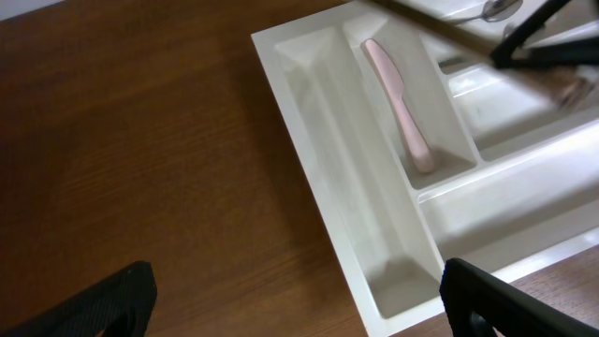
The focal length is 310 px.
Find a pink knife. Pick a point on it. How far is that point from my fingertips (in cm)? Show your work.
Where the fingertips would meet: at (297, 276), depth ≈ 9.5 cm
Pink knife: at (418, 150), depth ≈ 35.7 cm
Forward = object depth - fingertip depth = 35.7 - 9.5 = 26.2 cm
Right of the fingertips ≈ 14.0 cm
Down from the fingertips ≈ -5.6 cm
Straight-line distance = sqrt(forward^2 + right^2 + down^2) = sqrt(26.2^2 + 14.0^2 + (-5.6)^2) = 30.2 cm
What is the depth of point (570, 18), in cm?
39.0
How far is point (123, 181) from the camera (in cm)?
34.3
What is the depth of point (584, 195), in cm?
36.1
